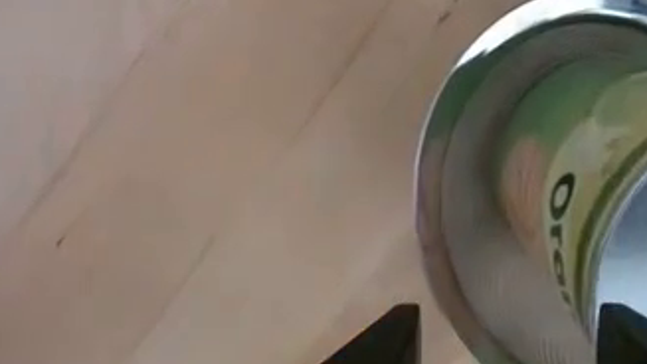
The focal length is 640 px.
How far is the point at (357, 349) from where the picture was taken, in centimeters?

Estimated at 9 cm.

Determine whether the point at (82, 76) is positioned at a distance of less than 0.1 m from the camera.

nope

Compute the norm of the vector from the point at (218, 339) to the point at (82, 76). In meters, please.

Straight line: 0.09 m.

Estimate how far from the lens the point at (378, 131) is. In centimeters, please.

Roughly 20 cm from the viewpoint.

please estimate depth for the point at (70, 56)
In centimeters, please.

Roughly 19 cm from the viewpoint.

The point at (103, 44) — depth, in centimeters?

Its depth is about 19 cm.

